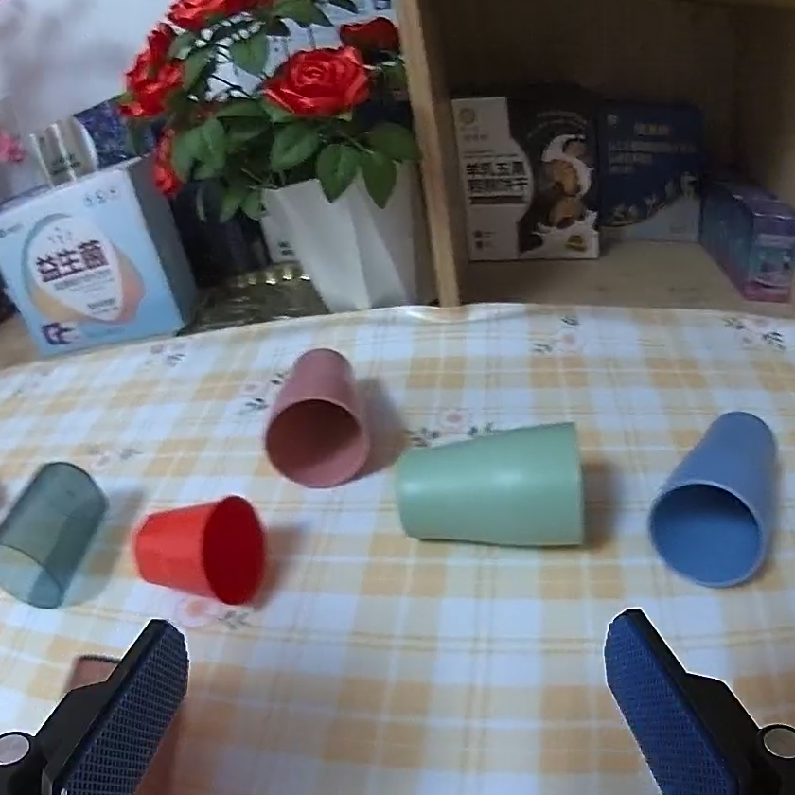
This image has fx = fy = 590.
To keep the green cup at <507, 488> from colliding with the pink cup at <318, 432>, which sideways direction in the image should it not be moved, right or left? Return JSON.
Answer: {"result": "left"}
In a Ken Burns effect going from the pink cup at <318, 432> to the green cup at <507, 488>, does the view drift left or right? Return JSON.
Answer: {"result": "right"}
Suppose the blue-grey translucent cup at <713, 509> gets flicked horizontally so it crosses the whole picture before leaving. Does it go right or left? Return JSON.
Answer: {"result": "left"}
